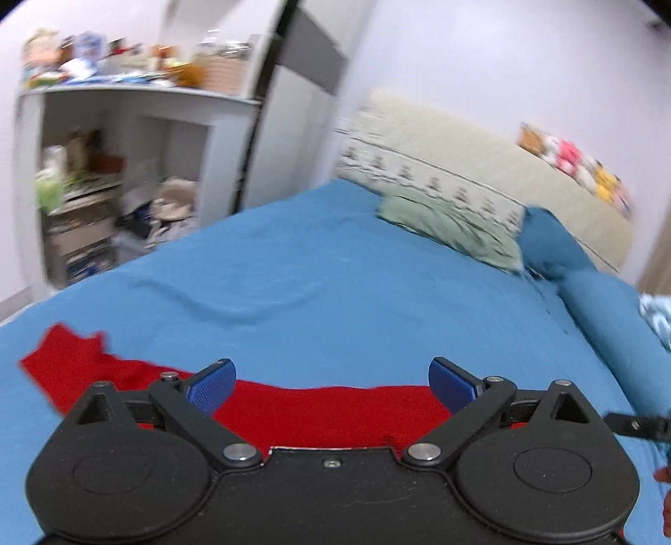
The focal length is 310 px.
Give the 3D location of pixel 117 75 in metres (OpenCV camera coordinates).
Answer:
(-0.607, -0.603, 0.552)

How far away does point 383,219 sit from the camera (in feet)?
3.79

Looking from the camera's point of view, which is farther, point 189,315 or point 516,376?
point 516,376

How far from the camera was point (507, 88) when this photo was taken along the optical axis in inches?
48.91

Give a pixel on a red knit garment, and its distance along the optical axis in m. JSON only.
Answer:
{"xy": [319, 409], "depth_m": 0.328}

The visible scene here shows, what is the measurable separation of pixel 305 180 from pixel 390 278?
1.11 meters

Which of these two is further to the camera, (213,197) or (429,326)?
(213,197)

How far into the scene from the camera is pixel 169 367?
0.30 m

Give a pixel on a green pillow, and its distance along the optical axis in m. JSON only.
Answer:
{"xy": [449, 227], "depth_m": 1.147}

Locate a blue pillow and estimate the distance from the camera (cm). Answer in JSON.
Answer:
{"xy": [550, 243], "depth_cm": 124.1}

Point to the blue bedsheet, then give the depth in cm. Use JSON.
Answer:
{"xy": [336, 294], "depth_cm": 55.6}

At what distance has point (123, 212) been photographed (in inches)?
32.62

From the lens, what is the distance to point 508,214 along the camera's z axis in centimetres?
137.8

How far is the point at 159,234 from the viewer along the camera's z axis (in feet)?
2.76

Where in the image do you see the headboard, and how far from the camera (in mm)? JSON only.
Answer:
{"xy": [482, 168], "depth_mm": 1356}

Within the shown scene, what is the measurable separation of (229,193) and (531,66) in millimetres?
1741

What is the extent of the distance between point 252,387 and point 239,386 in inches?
0.55

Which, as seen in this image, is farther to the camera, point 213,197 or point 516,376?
point 213,197

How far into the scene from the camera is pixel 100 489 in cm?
3.9

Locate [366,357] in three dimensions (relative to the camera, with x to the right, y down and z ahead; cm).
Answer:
(4.5, 9.4, 43.4)

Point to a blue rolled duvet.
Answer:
(617, 319)

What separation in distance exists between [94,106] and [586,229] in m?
2.30

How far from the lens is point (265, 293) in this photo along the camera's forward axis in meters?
0.48
